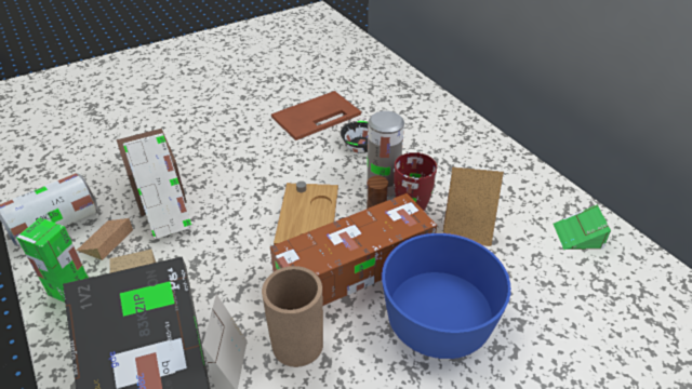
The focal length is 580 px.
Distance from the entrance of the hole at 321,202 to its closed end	6 millimetres
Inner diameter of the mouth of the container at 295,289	58 millimetres
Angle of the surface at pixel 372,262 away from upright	0 deg
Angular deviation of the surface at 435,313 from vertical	90 deg
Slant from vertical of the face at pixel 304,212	90 deg
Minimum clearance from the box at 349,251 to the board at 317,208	10 millimetres
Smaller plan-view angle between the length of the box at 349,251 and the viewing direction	61 deg
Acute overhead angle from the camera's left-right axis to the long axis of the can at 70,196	40 deg
